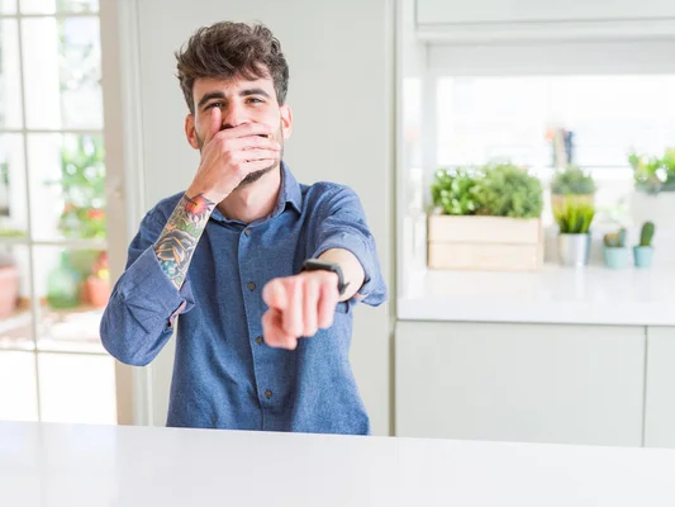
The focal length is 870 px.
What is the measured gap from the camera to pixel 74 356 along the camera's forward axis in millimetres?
2754

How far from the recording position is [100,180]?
2698 mm

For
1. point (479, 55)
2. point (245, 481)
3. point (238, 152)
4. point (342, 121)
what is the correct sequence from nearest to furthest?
point (245, 481) < point (238, 152) < point (342, 121) < point (479, 55)

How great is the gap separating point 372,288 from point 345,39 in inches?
44.6

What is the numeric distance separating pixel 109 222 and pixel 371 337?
83 centimetres

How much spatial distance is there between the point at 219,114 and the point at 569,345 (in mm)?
1254

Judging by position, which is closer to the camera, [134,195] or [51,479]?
[51,479]

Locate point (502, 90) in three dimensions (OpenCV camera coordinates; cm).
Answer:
(57, -56, 300)

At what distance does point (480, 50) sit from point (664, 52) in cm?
61

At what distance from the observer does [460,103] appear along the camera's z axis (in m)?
3.03

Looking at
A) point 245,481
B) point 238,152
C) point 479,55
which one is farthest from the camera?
point 479,55

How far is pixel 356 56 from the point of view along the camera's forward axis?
2.29 meters

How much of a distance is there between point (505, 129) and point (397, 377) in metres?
1.10

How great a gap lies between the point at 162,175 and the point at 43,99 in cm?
58

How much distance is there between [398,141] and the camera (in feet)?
7.56

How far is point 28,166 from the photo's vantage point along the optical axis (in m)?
2.68

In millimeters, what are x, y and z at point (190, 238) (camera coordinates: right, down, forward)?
(-233, -23, 1377)

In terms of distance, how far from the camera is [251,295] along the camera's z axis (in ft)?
5.03

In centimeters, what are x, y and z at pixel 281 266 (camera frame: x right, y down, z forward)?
(-10, 2, 155)

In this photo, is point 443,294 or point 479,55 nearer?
point 443,294

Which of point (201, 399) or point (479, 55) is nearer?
point (201, 399)

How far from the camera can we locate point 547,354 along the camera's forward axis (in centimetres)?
230

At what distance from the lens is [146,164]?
2407 mm
